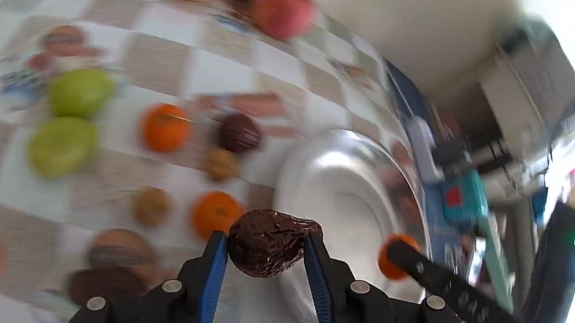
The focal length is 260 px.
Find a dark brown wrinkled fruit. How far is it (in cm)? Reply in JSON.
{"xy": [266, 240], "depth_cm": 10.8}
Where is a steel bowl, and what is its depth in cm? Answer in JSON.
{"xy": [338, 179], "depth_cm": 26.2}
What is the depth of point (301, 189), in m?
0.229
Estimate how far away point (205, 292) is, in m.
0.074
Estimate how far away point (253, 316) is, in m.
0.170
